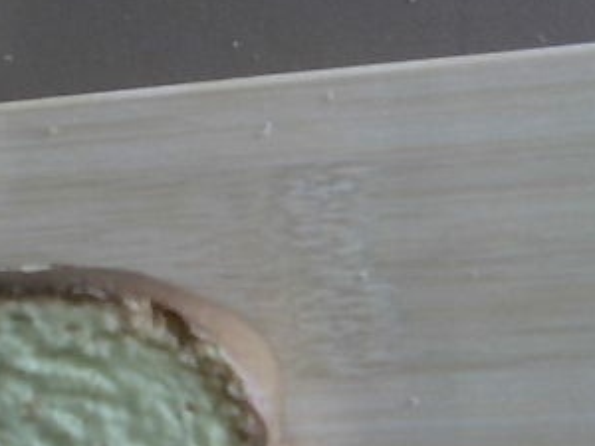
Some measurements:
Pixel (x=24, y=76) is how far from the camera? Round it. I'd say 19 centimetres.
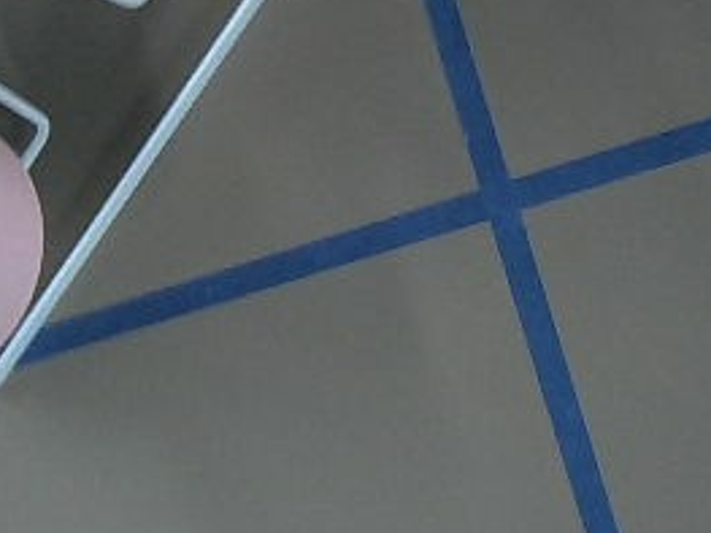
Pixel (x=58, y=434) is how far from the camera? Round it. I'd say 40 centimetres.
